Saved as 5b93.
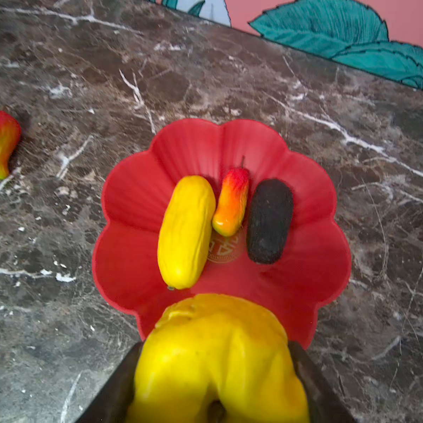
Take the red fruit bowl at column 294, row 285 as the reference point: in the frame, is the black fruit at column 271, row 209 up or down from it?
up

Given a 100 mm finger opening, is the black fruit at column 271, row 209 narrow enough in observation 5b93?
yes

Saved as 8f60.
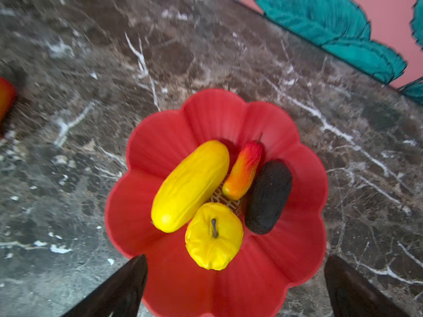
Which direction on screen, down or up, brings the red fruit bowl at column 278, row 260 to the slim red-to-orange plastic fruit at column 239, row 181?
up

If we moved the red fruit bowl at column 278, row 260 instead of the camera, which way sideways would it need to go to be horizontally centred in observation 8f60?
left

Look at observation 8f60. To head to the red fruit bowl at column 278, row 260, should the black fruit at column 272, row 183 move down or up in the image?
down

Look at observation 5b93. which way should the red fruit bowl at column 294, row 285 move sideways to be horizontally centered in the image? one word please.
left

